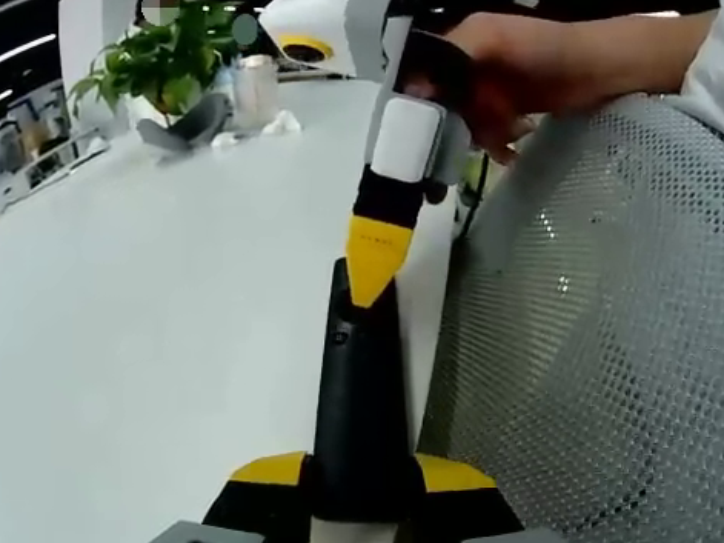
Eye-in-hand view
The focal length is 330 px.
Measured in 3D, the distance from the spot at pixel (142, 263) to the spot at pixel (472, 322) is 10 in.
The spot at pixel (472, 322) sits 7 in from the camera.
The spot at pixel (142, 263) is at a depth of 9 in.
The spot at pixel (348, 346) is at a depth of 6 in.
